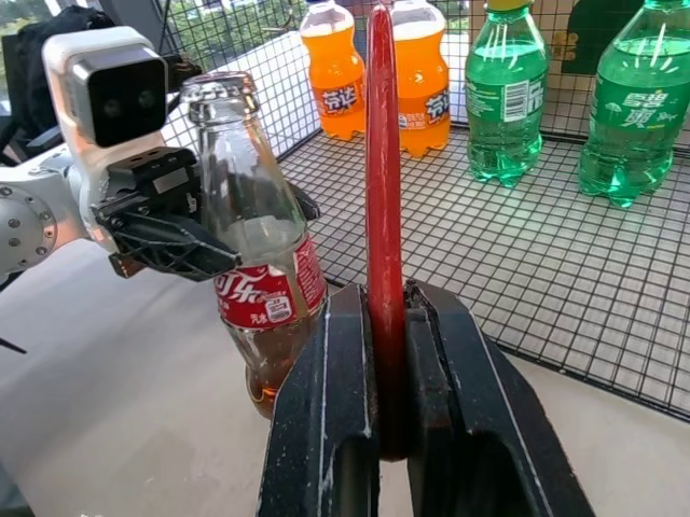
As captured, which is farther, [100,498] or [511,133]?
[511,133]

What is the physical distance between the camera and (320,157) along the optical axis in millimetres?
466

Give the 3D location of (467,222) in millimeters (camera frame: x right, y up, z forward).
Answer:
(103, 29, 343)

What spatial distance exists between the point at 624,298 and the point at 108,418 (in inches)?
13.15

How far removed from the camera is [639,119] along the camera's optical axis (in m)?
0.280

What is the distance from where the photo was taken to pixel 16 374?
12.29 inches

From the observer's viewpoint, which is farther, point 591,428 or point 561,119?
point 561,119

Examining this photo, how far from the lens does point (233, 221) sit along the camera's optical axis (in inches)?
7.16

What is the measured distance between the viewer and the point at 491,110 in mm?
323

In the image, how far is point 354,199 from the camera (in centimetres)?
39.4

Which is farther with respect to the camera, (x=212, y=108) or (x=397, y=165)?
(x=212, y=108)

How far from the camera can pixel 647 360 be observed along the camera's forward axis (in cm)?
22.9

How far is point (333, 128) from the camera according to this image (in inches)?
18.55

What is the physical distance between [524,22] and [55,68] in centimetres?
29.1

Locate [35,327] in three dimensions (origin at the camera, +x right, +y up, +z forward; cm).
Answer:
(-25.3, -5.8, 34.8)

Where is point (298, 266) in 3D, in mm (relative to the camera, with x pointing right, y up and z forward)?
(-19, -4, 196)

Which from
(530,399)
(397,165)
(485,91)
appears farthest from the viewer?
(485,91)

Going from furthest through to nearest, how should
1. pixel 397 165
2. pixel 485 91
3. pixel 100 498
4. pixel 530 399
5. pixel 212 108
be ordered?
pixel 485 91, pixel 100 498, pixel 212 108, pixel 397 165, pixel 530 399

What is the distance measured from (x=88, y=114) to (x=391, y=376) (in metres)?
0.203

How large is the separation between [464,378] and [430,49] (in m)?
0.362

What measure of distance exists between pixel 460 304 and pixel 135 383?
0.888 ft

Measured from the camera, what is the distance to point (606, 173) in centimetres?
31.6

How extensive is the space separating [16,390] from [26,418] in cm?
3.3
